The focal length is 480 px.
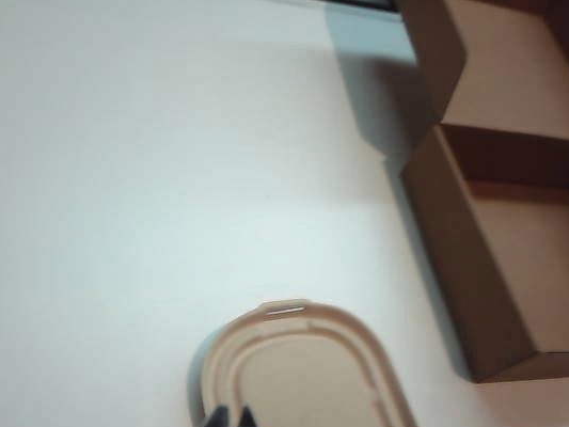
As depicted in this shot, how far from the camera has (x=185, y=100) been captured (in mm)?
399

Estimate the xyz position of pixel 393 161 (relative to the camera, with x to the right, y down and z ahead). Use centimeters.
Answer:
(9.7, -4.6, 43.3)

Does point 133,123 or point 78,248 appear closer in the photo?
point 78,248

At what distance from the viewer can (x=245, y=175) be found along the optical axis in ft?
1.22

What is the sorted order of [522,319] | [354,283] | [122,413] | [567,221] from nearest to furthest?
[122,413], [522,319], [354,283], [567,221]

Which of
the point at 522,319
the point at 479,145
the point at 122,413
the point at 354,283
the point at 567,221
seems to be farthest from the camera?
the point at 567,221

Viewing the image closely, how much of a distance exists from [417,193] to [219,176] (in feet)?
0.53

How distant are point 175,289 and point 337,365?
11.2 cm

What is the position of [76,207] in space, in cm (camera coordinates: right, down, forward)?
(-13.4, -0.4, 31.3)

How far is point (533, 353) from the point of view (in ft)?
0.93

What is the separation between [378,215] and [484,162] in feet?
0.38

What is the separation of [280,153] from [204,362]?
18.9 centimetres

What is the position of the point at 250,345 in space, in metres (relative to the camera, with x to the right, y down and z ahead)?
(-0.021, 0.080, 0.291)

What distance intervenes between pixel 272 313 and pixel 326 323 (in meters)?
0.04

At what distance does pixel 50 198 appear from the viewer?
31.1 centimetres

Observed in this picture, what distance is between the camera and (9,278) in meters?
0.28

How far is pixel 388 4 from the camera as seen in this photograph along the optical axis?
59.5 cm

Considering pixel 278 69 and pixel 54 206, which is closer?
pixel 54 206

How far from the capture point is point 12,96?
1.145ft

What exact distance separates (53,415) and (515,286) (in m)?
0.34

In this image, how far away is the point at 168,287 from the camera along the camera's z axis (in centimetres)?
30.0

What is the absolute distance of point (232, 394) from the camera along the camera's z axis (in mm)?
270

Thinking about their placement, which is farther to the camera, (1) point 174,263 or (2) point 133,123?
(2) point 133,123
